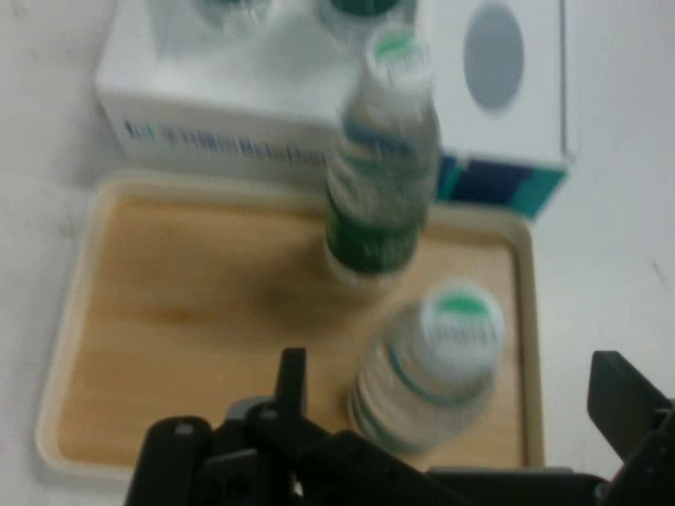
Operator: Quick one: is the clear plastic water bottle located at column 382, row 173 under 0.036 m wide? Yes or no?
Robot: no
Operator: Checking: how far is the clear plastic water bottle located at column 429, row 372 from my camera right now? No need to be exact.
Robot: 0.25 m
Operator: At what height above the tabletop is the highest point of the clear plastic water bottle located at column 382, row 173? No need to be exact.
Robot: 0.19 m
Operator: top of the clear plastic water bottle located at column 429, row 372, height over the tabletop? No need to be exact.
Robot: 0.19 m
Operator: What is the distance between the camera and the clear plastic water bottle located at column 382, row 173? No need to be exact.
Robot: 0.31 m
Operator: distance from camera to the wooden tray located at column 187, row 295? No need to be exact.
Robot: 0.43 m
